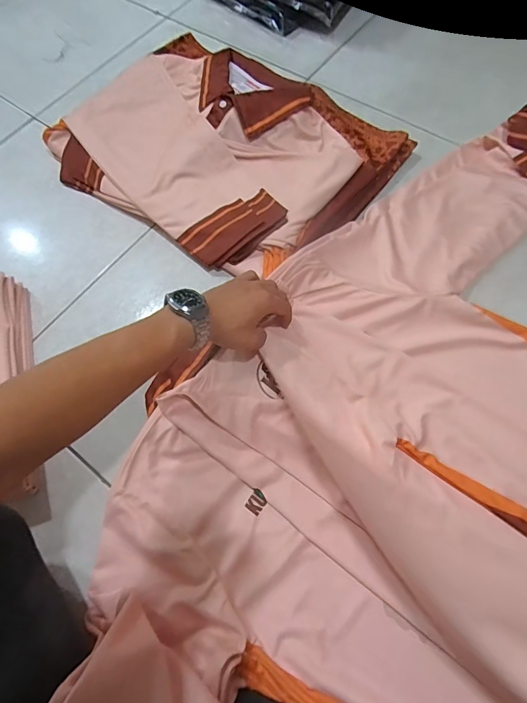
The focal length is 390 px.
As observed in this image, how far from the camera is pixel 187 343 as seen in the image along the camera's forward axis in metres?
0.42

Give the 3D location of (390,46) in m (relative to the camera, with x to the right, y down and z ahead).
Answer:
(0.268, -0.646, 0.836)

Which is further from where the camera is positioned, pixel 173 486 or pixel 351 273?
pixel 351 273

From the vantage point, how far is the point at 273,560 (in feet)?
1.52

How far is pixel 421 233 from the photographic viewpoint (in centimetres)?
62.8

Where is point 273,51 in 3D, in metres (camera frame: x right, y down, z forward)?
(0.023, -0.657, 0.864)

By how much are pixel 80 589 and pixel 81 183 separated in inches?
25.24

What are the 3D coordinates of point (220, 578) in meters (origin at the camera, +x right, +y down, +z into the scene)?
(-0.049, 0.262, 0.457)

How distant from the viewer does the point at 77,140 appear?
720 millimetres

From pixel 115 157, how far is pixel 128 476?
0.54 metres

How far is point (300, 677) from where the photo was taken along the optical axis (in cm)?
42.4

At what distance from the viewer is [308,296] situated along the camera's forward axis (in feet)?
1.93

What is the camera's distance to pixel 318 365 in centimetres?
53.1

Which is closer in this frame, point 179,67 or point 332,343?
point 332,343

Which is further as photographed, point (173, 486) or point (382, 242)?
point (382, 242)

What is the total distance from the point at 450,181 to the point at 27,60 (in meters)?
0.94

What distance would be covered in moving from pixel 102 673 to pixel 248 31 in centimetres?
113.7

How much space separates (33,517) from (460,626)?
1.657 ft

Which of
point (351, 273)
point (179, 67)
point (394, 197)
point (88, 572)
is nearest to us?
point (88, 572)

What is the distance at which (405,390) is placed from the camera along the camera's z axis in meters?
0.52

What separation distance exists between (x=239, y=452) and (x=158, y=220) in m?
0.39

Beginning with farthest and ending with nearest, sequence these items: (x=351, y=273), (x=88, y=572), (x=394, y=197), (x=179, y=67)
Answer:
(x=179, y=67) > (x=394, y=197) > (x=351, y=273) > (x=88, y=572)

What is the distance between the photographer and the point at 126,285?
63.2 centimetres
